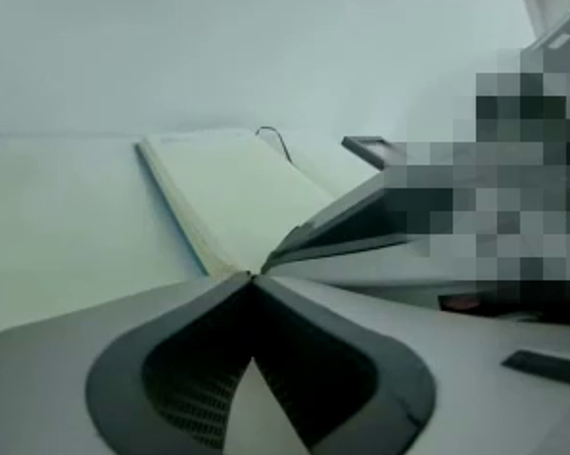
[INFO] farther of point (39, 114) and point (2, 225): point (39, 114)
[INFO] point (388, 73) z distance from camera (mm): 443
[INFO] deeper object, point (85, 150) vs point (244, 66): point (244, 66)
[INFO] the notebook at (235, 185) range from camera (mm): 242
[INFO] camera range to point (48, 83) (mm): 175
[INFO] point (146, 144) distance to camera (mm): 243
